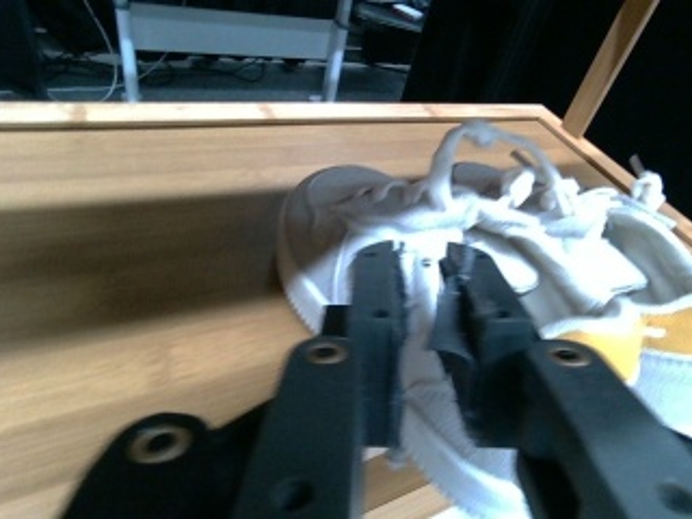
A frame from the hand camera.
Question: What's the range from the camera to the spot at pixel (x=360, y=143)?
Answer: 299 millimeters

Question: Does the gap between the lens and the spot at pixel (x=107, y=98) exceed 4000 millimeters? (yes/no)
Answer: No

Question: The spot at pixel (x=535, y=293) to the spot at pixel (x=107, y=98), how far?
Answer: 1870 millimeters

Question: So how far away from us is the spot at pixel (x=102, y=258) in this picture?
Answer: 193 millimeters

